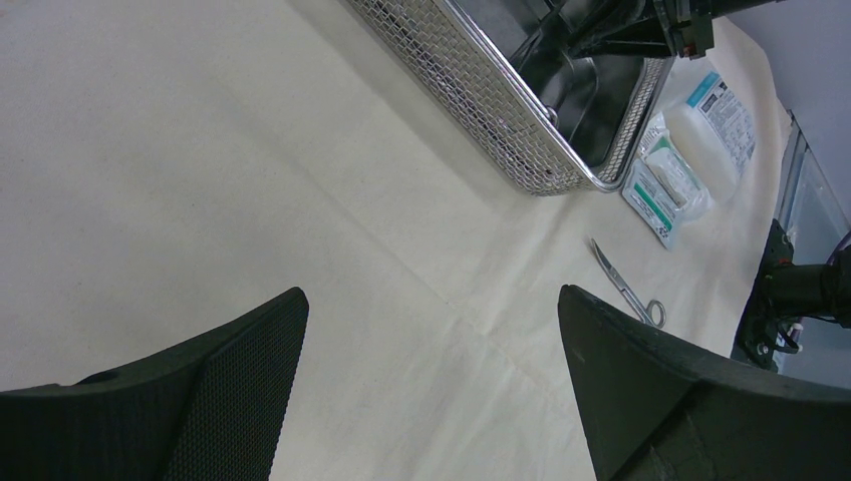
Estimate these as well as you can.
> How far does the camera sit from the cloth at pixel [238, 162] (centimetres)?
22.9 cm
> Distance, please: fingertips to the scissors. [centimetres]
29.3 cm
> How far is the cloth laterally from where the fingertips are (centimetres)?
left by 10.4 cm
